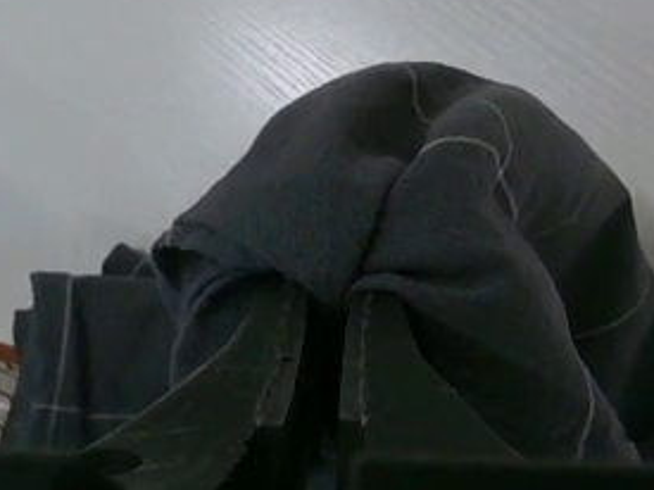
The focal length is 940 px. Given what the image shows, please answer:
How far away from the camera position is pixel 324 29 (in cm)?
41.0

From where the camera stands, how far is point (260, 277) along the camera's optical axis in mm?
136

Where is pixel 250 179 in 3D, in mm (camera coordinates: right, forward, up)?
(-12, 144, 10)

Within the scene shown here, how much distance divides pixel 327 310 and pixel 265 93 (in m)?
0.304

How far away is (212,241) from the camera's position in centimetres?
14.1

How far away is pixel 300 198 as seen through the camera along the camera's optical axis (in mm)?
137

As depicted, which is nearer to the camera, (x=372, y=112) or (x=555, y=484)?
(x=555, y=484)

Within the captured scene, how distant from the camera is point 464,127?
0.505 ft

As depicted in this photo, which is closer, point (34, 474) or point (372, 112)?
point (34, 474)

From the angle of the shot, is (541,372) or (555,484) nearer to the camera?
(555,484)

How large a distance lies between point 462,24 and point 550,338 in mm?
270

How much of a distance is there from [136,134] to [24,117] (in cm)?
6.6

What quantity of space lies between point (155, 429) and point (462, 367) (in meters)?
0.059

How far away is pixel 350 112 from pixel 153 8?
1.041 feet

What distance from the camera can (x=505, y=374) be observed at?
136mm

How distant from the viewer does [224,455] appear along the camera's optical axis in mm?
77

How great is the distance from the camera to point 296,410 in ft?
0.308

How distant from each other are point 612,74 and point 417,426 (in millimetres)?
312

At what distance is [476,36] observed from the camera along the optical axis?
38.6 centimetres

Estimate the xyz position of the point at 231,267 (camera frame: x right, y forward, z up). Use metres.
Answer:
(-0.014, 0.138, -0.003)

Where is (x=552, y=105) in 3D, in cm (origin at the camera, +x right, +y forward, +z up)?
(9.2, 37.5, 5.7)
